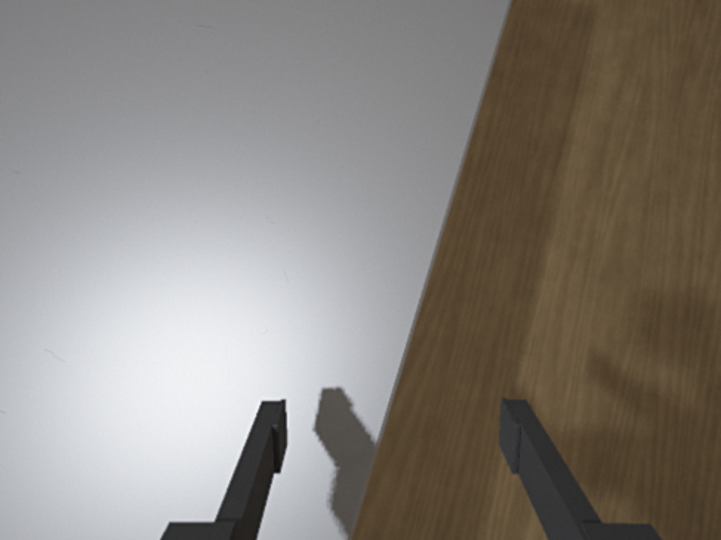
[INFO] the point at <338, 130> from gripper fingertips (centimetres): 15.6
